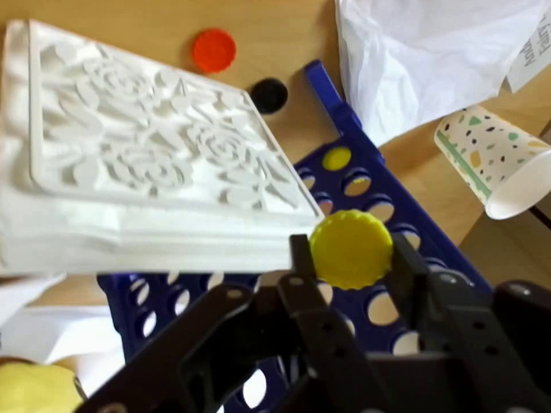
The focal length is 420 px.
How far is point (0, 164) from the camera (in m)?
0.16
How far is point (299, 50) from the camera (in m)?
0.34
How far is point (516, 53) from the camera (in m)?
0.38
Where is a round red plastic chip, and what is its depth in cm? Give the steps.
Location: (213, 50)
Endpoints: (214, 28), (214, 72)
Size in pixels = 72 - 28 = 44 px
Actual size ≈ 3.0 cm
Depth = focal length · actual size / size in pixels = 420 · 3.0 / 44 = 28.6 cm
